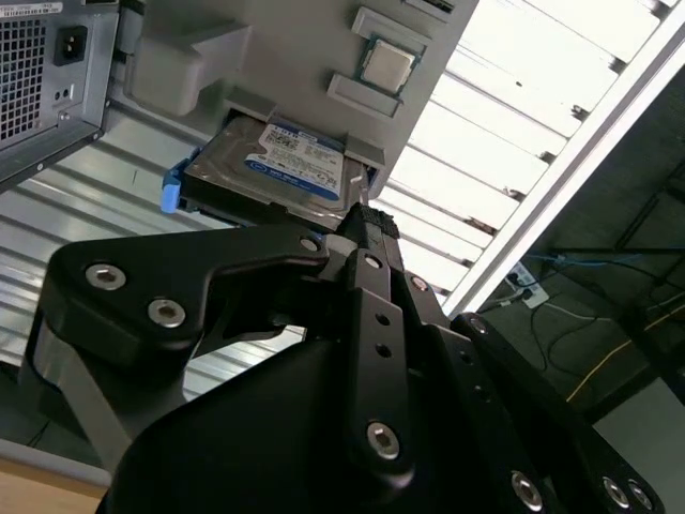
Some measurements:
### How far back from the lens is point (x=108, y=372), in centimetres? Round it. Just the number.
7

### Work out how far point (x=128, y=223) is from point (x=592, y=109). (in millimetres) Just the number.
422

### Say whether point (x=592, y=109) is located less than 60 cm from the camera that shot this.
Yes

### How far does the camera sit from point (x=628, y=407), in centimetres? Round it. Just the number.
161

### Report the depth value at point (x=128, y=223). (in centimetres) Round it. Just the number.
41

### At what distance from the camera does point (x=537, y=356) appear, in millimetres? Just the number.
1572

